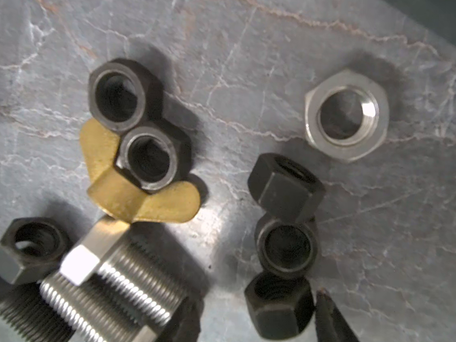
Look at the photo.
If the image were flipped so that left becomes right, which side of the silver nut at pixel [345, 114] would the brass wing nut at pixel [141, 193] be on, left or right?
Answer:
Right
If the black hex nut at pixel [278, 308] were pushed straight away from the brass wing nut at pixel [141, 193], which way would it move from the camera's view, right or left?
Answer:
Right
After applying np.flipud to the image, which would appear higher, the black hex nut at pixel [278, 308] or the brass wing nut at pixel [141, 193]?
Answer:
The black hex nut
